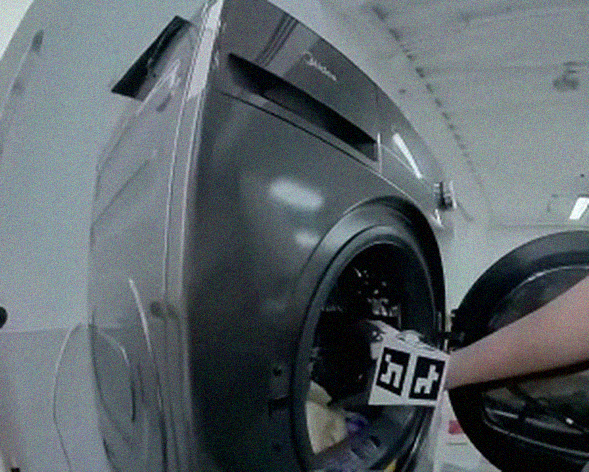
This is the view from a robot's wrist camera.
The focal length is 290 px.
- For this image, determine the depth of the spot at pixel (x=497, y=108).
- 239.5 cm
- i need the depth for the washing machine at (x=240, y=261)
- 20.9 cm
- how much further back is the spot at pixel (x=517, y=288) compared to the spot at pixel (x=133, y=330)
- 15.7 cm
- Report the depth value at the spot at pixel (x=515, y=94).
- 215.1 cm
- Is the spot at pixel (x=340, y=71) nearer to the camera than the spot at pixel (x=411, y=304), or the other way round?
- The spot at pixel (x=340, y=71)
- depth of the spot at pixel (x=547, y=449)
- 25.9 cm
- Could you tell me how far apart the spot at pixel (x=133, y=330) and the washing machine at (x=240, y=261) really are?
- 14.0 cm
